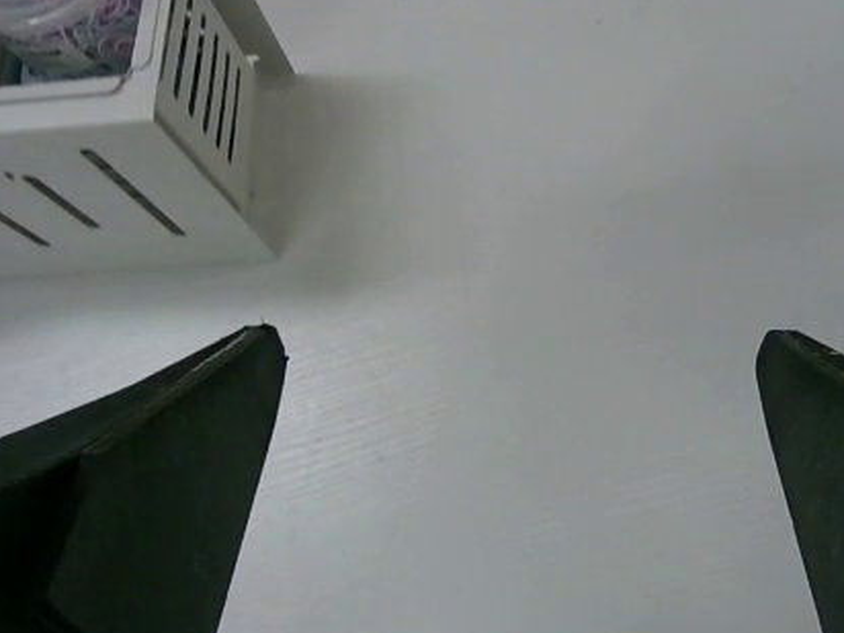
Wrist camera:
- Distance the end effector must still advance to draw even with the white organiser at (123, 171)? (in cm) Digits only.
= 12.8
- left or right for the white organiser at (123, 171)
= left
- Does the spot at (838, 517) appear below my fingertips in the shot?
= yes
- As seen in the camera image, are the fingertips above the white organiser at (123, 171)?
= no
